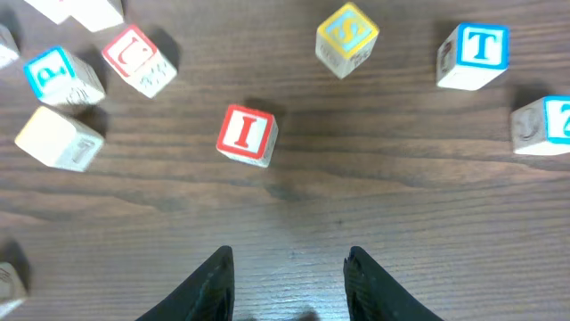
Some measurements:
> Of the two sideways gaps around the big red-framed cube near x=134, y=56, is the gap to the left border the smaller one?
yes
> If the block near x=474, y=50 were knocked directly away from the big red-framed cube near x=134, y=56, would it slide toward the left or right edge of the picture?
right
